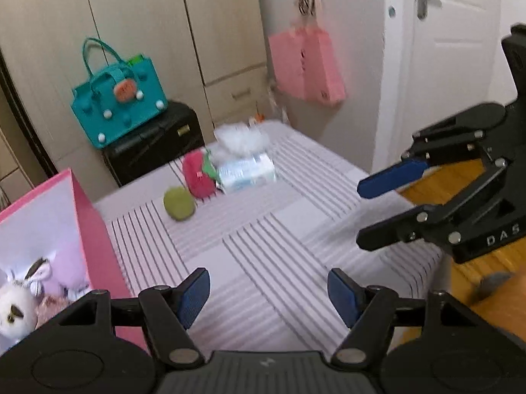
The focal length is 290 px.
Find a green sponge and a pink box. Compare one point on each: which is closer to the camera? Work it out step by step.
Green sponge: at (178, 203), depth ≈ 35.8 cm
Pink box: at (55, 217), depth ≈ 32.0 cm
Comparison: 32.0 < 35.8
Closer to the camera: pink box
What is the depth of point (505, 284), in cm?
58.5
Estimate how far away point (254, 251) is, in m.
0.326
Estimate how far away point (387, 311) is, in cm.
8.5
